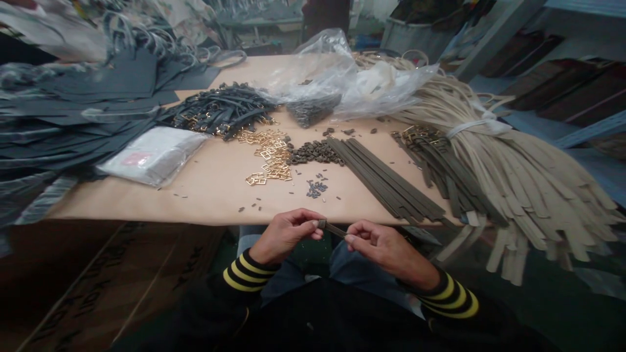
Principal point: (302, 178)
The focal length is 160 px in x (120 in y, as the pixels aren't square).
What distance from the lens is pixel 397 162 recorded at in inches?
14.89

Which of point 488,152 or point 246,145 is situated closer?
point 488,152

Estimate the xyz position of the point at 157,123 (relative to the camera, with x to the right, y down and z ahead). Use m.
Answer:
(-0.430, -0.215, 0.459)

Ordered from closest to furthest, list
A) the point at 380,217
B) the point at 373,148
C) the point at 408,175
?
the point at 380,217, the point at 408,175, the point at 373,148

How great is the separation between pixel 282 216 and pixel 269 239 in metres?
0.04

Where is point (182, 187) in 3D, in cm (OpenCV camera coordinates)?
(-27.8, 2.7, 35.8)

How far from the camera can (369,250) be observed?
198 mm

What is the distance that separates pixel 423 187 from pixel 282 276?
0.38m

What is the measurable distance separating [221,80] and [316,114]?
1.980 ft

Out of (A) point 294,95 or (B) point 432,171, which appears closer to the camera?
(B) point 432,171

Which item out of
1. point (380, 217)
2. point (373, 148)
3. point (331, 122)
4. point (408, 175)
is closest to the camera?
point (380, 217)

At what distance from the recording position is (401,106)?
391 millimetres

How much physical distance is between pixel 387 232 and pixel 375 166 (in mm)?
218

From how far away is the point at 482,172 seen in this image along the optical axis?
12.22 inches

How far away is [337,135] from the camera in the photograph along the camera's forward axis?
0.44 m

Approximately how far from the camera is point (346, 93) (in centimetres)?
43.0

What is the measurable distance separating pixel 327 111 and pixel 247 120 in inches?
9.82

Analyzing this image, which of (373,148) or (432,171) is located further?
(373,148)

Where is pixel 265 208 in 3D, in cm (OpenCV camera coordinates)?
(-7.7, 8.2, 31.7)

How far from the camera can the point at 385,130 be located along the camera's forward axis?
1.494 ft

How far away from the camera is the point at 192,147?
422mm

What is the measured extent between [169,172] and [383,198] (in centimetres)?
50.2

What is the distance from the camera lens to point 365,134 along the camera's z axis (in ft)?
1.47
